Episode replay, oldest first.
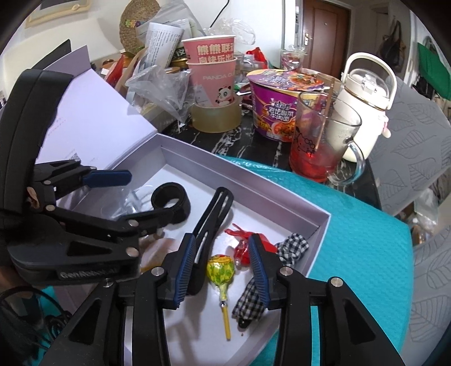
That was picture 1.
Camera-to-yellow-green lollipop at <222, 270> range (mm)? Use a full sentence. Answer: The z-distance from the camera to the yellow-green lollipop at <222, 270> is 136 mm.
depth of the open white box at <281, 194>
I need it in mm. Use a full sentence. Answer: The camera sees the open white box at <281, 194> at a depth of 147 mm.
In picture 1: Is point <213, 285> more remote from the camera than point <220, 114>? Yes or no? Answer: No.
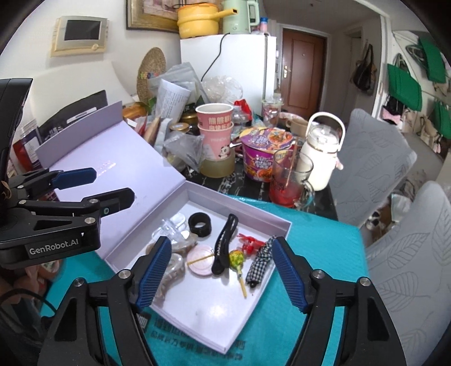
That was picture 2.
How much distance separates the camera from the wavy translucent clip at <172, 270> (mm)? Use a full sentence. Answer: The camera sees the wavy translucent clip at <172, 270> at a depth of 230 mm.
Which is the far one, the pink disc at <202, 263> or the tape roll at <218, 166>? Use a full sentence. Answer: Looking at the pink disc at <202, 263> and the tape roll at <218, 166>, the one further back is the tape roll.
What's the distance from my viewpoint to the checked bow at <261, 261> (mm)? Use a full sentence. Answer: The range from the camera to the checked bow at <261, 261> is 249 mm.
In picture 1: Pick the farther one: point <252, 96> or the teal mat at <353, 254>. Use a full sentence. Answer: Of the two, point <252, 96> and the teal mat at <353, 254>, the farther is point <252, 96>.
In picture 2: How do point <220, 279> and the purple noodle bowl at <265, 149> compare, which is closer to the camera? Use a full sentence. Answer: Of the purple noodle bowl at <265, 149> and point <220, 279>, the one nearer the lens is point <220, 279>.
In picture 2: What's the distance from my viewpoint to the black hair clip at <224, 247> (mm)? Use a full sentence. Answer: From where the picture was taken, the black hair clip at <224, 247> is about 275 mm away.
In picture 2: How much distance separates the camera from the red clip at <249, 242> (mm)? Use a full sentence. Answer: By my estimate, the red clip at <249, 242> is 278 mm from the camera.
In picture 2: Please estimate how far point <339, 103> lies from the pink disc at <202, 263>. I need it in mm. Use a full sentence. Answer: In the real scene, point <339, 103> and the pink disc at <202, 263> are separated by 3196 mm, point to point.
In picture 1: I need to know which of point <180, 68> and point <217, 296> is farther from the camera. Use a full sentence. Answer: Of point <180, 68> and point <217, 296>, the camera is farther from point <180, 68>.
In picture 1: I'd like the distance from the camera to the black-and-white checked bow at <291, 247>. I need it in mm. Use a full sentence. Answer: The z-distance from the camera to the black-and-white checked bow at <291, 247> is 138 mm.
